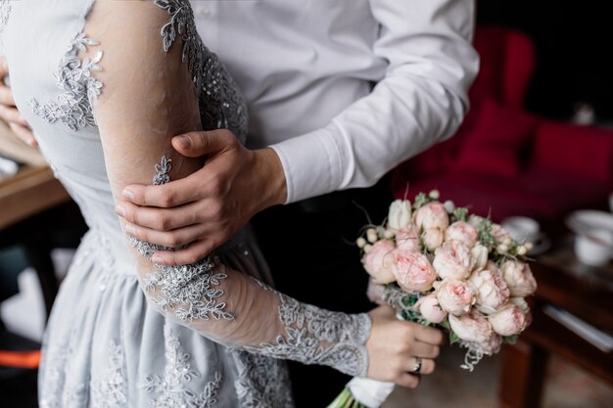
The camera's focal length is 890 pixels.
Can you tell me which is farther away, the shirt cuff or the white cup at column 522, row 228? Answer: white cup
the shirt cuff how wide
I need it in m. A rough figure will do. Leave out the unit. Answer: 0.1
